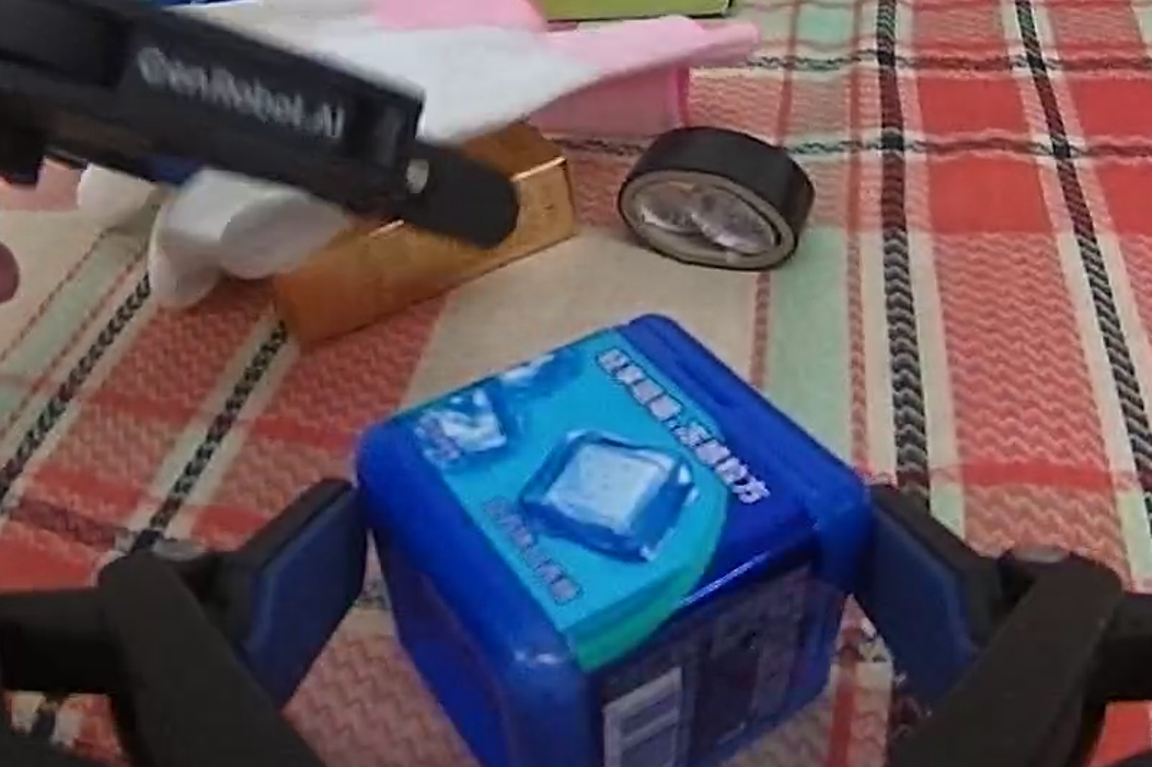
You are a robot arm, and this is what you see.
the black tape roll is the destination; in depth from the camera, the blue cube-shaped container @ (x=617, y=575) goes farther
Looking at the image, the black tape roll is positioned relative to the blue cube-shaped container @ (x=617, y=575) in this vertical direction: up.
